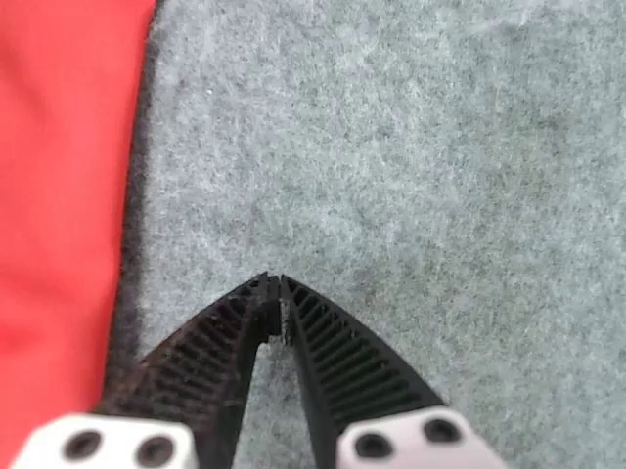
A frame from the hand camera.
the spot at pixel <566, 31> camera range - 149 millimetres
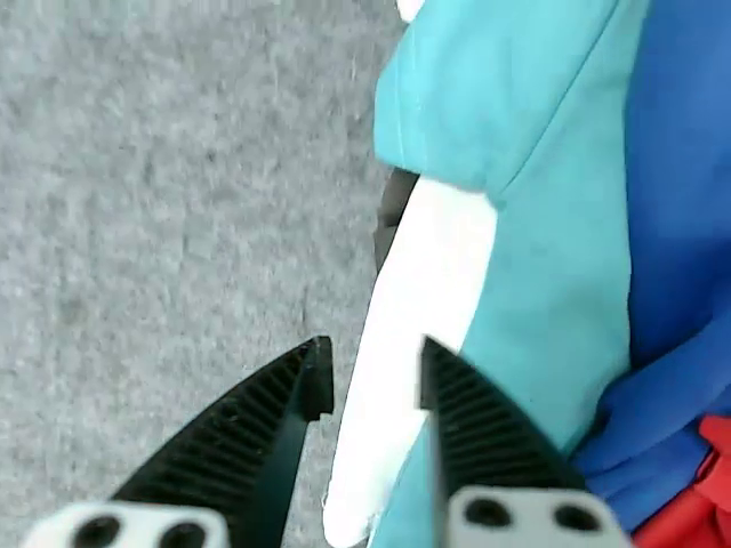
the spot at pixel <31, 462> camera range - 217 millimetres
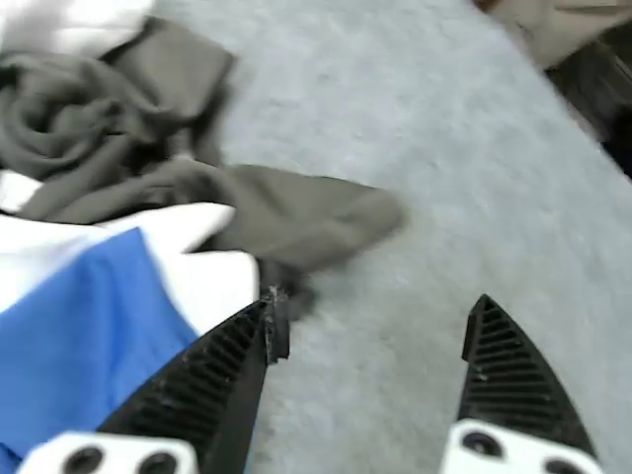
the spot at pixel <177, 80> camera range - 242 millimetres
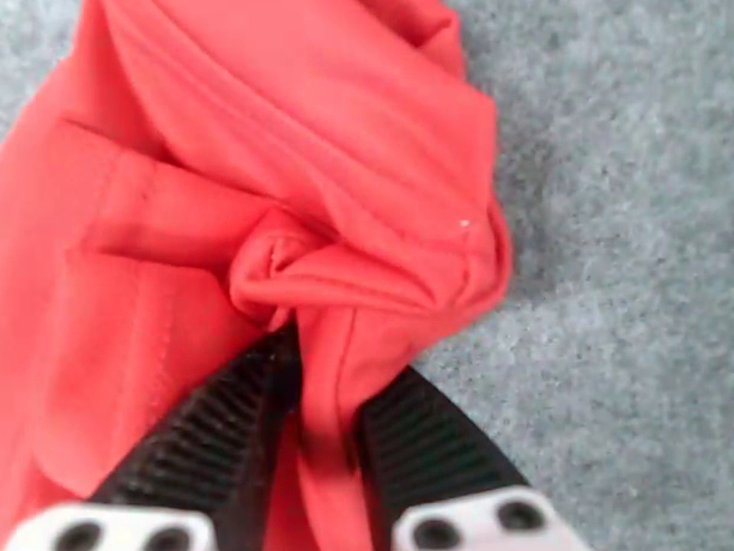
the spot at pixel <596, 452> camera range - 129 millimetres
